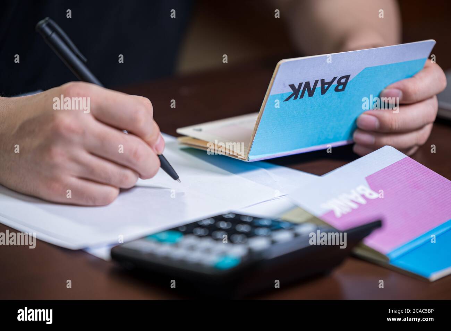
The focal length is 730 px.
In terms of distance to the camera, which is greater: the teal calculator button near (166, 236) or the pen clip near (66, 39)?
The pen clip.
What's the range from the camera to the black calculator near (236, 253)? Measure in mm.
334 millimeters.
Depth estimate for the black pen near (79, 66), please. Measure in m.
0.469 meters.
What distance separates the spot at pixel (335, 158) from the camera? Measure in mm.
501 millimeters.
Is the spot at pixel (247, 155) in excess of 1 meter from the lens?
No.
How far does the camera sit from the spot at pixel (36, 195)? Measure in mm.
431 millimeters.
